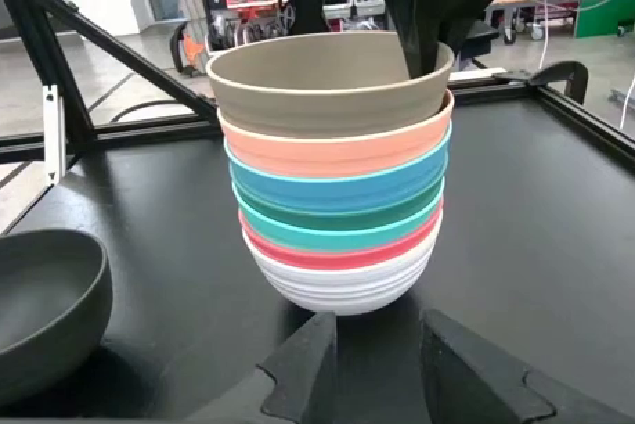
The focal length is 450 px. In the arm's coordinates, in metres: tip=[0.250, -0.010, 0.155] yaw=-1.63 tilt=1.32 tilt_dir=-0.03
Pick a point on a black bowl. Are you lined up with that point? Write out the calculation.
Black bowl: at (0, 313)
Where the gripper would land if it went straight down: below the picture
Offset right in the picture: about -0.299 m
Offset up in the picture: about 0.187 m
Picture right, in the arm's axes = (cos(yaw), sin(yaw)) = (cos(-1.63), sin(-1.63)) = (-0.059, -0.998)
Picture up, in the arm's axes = (-sin(yaw), cos(yaw)) = (0.998, -0.059)
Move = offset right * picture right + offset up * picture up = -0.299 * (-0.059, -0.998) + 0.187 * (0.998, -0.059) = (0.204, 0.287) m
Goal = tip + move = (0.250, -0.010) + (0.204, 0.287) = (0.454, 0.277) m
Length of the move = sqrt(0.204^2 + 0.287^2) = 0.352 m
Lined up (within 0.02 m)? 0.352 >= 0.02, so no
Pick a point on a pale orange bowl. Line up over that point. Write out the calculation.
Pale orange bowl: at (360, 154)
Where the gripper would land if it went straight down: below the picture
Offset right in the picture: about 0.003 m
Offset up in the picture: about 0.141 m
Picture right, in the arm's axes = (cos(yaw), sin(yaw)) = (cos(-1.63), sin(-1.63)) = (-0.059, -0.998)
Picture up, in the arm's axes = (-sin(yaw), cos(yaw)) = (0.998, -0.059)
Move = offset right * picture right + offset up * picture up = 0.003 * (-0.059, -0.998) + 0.141 * (0.998, -0.059) = (0.141, -0.011) m
Goal = tip + move = (0.250, -0.010) + (0.141, -0.011) = (0.391, -0.021) m
Length of the move = sqrt(0.141^2 + (-0.011)^2) = 0.141 m
Lined up to begin with (within 0.02 m)? 0.141 >= 0.02, so no
